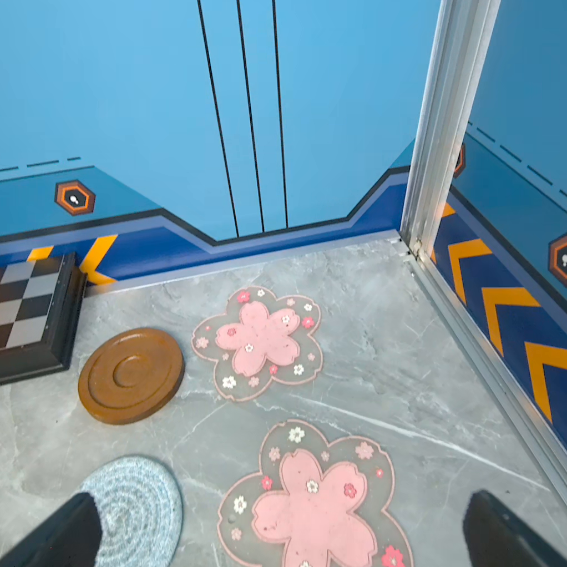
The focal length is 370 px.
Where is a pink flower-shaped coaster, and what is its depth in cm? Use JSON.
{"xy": [306, 526], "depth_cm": 30.2}
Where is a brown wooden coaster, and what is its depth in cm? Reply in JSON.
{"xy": [132, 373], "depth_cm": 40.4}
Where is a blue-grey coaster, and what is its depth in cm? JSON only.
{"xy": [132, 486], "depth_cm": 32.8}
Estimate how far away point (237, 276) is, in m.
0.51
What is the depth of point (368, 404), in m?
0.37
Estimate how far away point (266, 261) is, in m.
0.53
